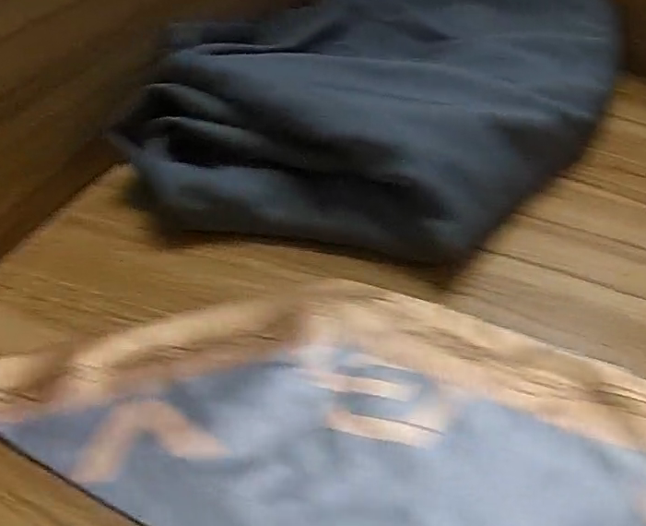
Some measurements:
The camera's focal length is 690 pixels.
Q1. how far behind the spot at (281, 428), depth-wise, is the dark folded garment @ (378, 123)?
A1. 0.059 metres

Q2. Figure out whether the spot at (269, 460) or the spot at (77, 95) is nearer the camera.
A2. The spot at (269, 460)

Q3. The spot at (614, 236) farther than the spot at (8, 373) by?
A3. 0.056 metres

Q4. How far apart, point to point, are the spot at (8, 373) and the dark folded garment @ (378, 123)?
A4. 0.180 metres

